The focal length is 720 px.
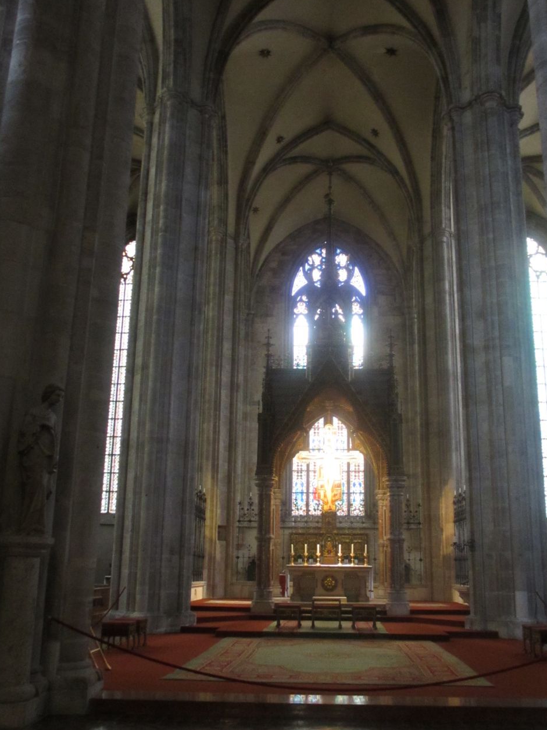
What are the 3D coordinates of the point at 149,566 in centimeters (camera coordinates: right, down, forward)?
(-236, 383, 1368)

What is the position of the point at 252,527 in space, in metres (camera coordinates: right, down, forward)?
(-0.78, 6.13, 27.02)

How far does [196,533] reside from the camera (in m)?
19.8

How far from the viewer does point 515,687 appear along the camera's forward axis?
8.02m

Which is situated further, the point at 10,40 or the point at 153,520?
the point at 153,520

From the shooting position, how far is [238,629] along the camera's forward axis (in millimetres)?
14115

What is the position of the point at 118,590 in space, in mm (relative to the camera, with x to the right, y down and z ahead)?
(-2937, 4273, 13648)

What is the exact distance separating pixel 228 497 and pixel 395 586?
7.90 metres

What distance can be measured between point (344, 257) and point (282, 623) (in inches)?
784

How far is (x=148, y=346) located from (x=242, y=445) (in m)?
14.7

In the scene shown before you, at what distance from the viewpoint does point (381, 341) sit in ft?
100

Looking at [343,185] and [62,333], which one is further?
[343,185]

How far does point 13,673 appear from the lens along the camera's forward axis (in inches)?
246

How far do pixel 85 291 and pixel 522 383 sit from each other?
9968 millimetres

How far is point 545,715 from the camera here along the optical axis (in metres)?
6.56

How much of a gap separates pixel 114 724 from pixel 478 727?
10.7 feet

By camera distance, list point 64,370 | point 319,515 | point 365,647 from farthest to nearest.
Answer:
point 319,515 → point 365,647 → point 64,370

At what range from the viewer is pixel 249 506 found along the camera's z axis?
88.6ft

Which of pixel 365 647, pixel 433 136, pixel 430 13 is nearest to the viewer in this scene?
pixel 365 647

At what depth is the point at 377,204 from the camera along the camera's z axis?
1167 inches

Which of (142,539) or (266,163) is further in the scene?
(266,163)

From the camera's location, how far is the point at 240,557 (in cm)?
2563

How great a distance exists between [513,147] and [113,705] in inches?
556
